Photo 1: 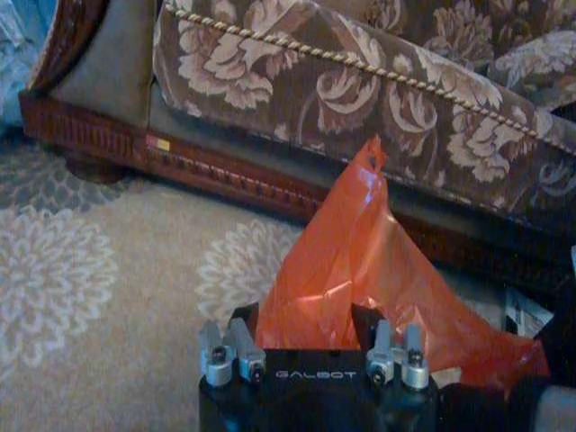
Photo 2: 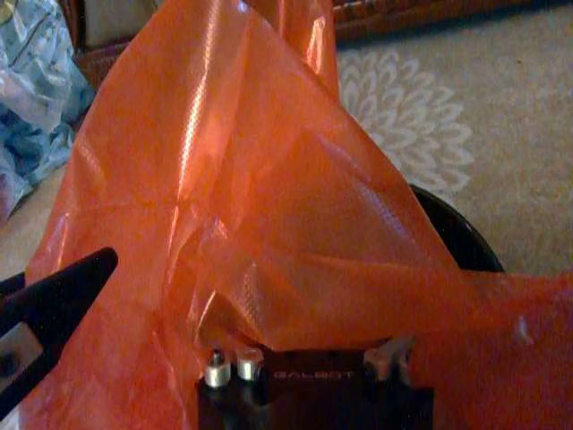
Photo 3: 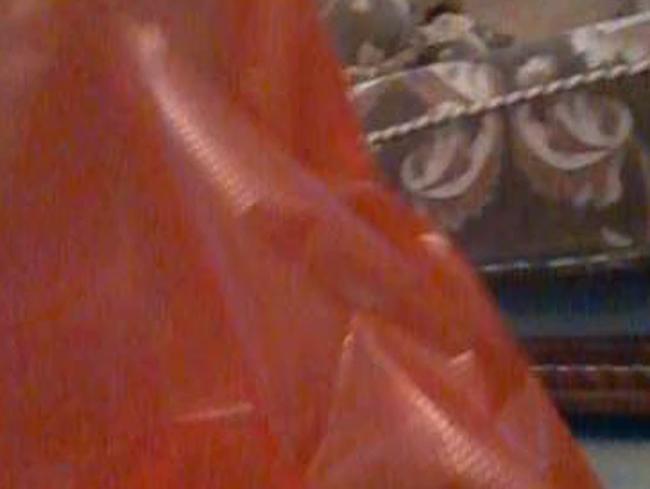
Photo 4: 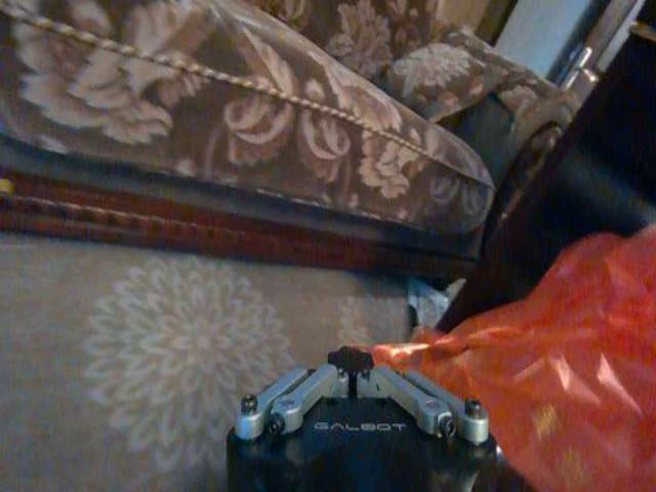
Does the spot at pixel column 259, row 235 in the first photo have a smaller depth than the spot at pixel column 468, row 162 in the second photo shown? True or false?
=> false
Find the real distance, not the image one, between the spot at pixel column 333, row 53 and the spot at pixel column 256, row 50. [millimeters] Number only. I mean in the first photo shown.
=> 159
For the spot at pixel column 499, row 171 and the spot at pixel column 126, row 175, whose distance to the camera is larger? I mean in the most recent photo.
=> spot at pixel column 499, row 171
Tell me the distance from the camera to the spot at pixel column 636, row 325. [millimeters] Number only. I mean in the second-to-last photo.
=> 782
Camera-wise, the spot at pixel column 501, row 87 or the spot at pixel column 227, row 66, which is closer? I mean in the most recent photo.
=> spot at pixel column 227, row 66
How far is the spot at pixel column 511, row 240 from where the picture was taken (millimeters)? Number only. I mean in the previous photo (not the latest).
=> 736
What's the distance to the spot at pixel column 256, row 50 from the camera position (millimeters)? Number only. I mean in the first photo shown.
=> 583
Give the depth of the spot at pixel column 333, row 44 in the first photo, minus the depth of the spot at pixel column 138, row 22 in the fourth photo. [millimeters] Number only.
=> 91
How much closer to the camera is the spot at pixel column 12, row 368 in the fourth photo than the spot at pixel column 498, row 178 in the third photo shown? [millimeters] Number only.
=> 194
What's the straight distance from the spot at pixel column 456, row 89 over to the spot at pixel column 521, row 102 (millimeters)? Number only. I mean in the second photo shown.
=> 109
